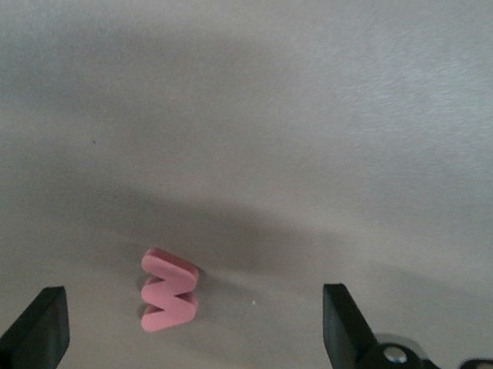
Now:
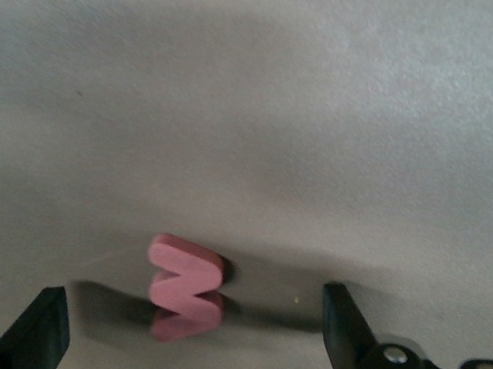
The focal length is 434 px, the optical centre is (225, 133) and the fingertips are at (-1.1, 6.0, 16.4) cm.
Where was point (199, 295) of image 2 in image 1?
[181, 300]
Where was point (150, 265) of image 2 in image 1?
[142, 271]
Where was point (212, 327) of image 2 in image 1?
[193, 332]
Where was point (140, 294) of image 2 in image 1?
[130, 296]
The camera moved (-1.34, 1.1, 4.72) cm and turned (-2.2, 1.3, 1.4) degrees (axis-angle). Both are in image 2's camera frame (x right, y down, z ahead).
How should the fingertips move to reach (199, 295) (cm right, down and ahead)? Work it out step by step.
Same point in image 1: (181, 300)
Lens distortion: small
Corrected for the turn = (181, 300) rotated by (2.2, -1.3, -1.4) degrees = (176, 283)
Shift in x = 176 - 199 = -23 px
Pixels from centre = 176 - 225 = -49 px
Depth = (focal length * move right - pixels from centre * move ahead) / shift = (434 * (-1.34) - (-49) * 4.72) / (-23) = (-581.56 - (-231.28)) / (-23) = -350.28 / (-23) = 15.2 cm
Right of the camera = (x - centre x) * depth / focal length = (199 - 225) * 15.2 / 434 = -0.9 cm
Down from the camera = (y - centre y) * depth / focal length = (295 - 133) * 15.2 / 434 = 5.7 cm
Offset = (right, down, depth) - fingertips = (-0.9, 5.7, 15.2) - (-1.1, 6.0, 16.4) = (0.2, -0.3, -1.2) cm
If I closed now, would that point be between the fingertips? yes
